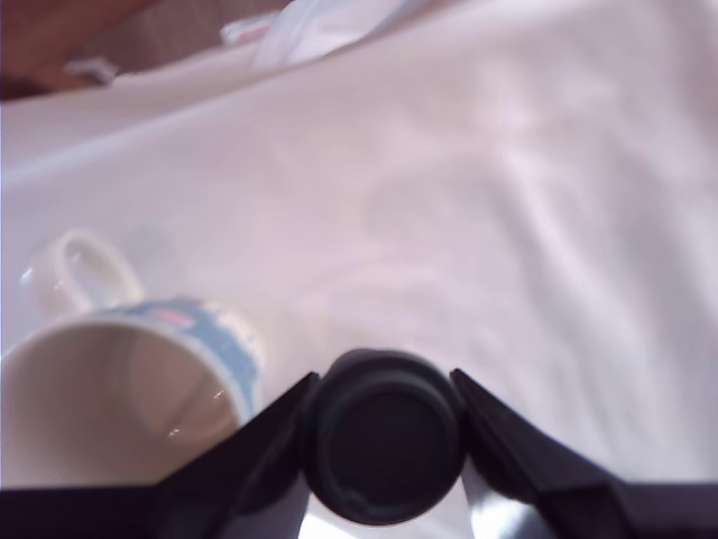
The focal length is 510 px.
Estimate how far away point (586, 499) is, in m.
0.061
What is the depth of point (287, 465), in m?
0.098
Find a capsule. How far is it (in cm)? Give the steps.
Location: (386, 435)
Opposite edges: (301, 437), (463, 437)
Span in the image = 463 - 301 = 162 px
Real span ≈ 3.2 cm
Depth = focal length * real span / span in the image = 510 * 3.2 / 162 = 10.1 cm
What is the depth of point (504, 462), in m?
0.087
